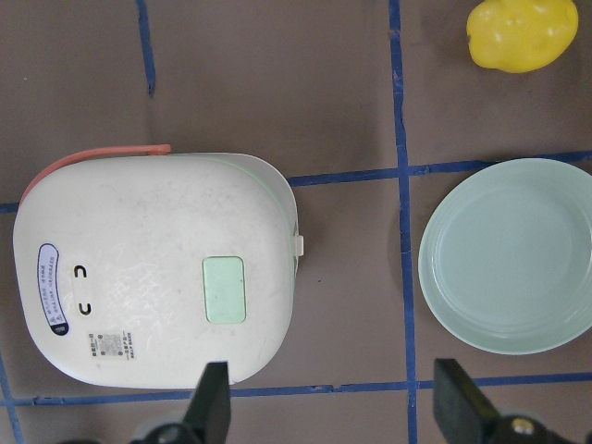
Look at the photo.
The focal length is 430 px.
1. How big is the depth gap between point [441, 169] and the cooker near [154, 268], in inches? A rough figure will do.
6 inches more distance.
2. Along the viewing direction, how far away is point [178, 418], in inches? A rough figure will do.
The camera is 20 inches from point [178, 418].
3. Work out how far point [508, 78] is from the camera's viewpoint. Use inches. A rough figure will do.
Around 16 inches.
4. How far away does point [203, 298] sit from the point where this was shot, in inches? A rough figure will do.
About 11 inches.
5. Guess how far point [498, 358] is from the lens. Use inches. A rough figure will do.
Approximately 18 inches.
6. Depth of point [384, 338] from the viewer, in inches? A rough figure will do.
I'd say 18 inches.
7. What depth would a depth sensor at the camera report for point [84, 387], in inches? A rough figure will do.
Maybe 20 inches.
